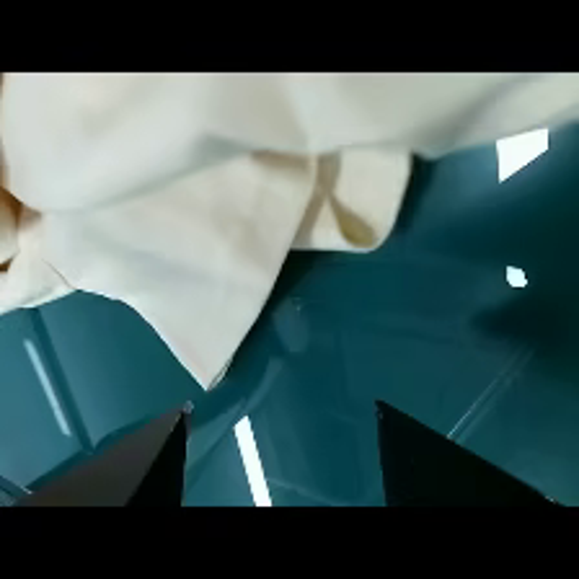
Depth check: which is nearer the camera, the surface at column 569, row 231 or the surface at column 399, row 239?
Answer: The surface at column 569, row 231.
Measure the surface at column 577, row 308 to the surface at column 399, row 239, straight line.
Answer: 51 millimeters.
What's the camera depth reading for the surface at column 562, row 357?
Answer: 162 millimeters.
How far does the surface at column 474, row 202 lie from the point of view of this shot?
Answer: 158 millimeters.
How far does the camera sit from the surface at column 572, row 280?
Answer: 151 millimeters.
